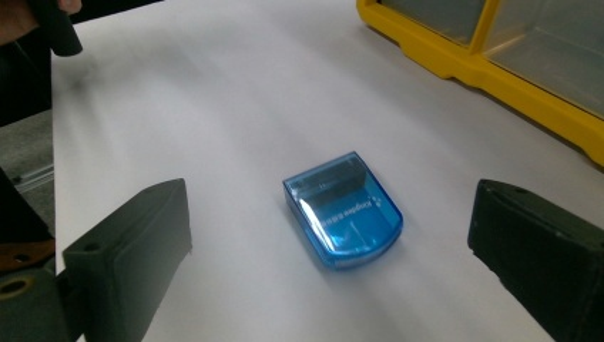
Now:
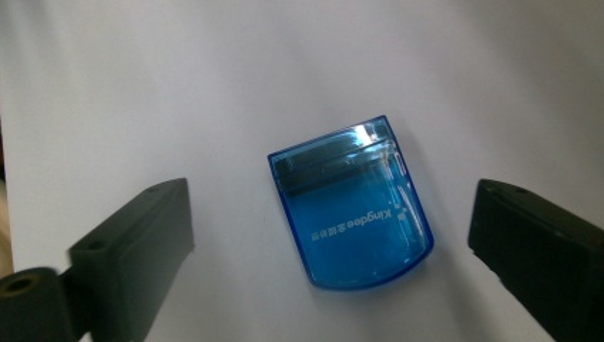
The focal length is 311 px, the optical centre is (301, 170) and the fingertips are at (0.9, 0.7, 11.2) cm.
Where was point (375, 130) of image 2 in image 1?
[350, 160]
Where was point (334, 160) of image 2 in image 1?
[327, 178]
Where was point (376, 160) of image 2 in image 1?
[356, 176]
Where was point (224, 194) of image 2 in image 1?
[244, 220]
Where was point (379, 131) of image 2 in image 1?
[353, 160]
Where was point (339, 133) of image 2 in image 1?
[330, 163]
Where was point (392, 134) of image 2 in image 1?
[362, 161]
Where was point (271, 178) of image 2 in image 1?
[283, 200]
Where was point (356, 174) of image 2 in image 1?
[343, 184]
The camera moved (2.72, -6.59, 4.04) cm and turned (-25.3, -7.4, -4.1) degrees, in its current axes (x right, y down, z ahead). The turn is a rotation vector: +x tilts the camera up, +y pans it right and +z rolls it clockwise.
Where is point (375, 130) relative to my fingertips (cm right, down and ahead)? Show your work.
In image 1: (350, 160)
Lens distortion: small
Without the rotation = (350, 160) rotated by (25.3, 7.4, 4.1) degrees = (408, 14)
Parallax in y = 14 - 130 = -116 px
Pixels from centre = 14 - 170 = -156 px
Depth = (focal length * move down - pixels from centre * move ahead) / parallax = (311 * (-6.59) - (-156) * 4.04) / (-116) = (-2049.49 - (-630.24)) / (-116) = -1419.25 / (-116) = 12.2 cm
Right of the camera = (x - centre x) * depth / focal length = (375 - 301) * 12.2 / 311 = 2.9 cm
Down from the camera = (y - centre y) * depth / focal length = (130 - 170) * 12.2 / 311 = -1.6 cm
Offset = (right, down, depth) - fingertips = (2.9, -1.6, 12.2) - (0.9, 0.7, 11.2) = (2.0, -2.3, 1.0) cm
Would closing now pinch that exact spot? no
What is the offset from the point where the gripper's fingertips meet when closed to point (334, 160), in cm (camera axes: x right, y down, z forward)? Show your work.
In image 1: (327, 178)
Lens distortion: small
Without the rotation = (327, 178) rotated by (25.3, 7.4, 4.1) degrees = (378, 35)
Parallax in y = 35 - 160 = -125 px
Pixels from centre = 35 - 170 = -135 px
Depth = (focal length * move down - pixels from centre * move ahead) / parallax = (311 * (-6.59) - (-135) * 4.04) / (-125) = (-2049.49 - (-545.4)) / (-125) = -1504.09 / (-125) = 12.0 cm
Right of the camera = (x - centre x) * depth / focal length = (334 - 301) * 12.0 / 311 = 1.3 cm
Down from the camera = (y - centre y) * depth / focal length = (160 - 170) * 12.0 / 311 = -0.4 cm
Offset = (right, down, depth) - fingertips = (1.3, -0.4, 12.0) - (0.9, 0.7, 11.2) = (0.4, -1.1, 0.8) cm
Would closing now pinch that exact spot? maybe
